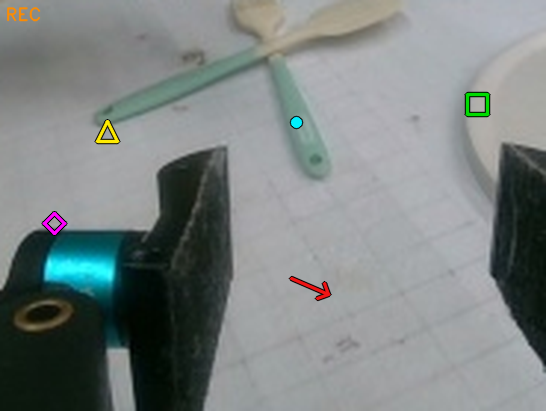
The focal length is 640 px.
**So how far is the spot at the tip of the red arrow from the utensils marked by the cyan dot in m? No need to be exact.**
0.11 m

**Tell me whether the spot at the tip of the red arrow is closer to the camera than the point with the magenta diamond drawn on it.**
yes

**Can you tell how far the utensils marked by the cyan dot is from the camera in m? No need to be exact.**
0.34 m

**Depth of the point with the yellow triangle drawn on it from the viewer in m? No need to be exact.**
0.37 m

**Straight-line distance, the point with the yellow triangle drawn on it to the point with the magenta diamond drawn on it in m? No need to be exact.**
0.07 m

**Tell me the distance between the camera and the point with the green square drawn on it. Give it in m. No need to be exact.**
0.33 m

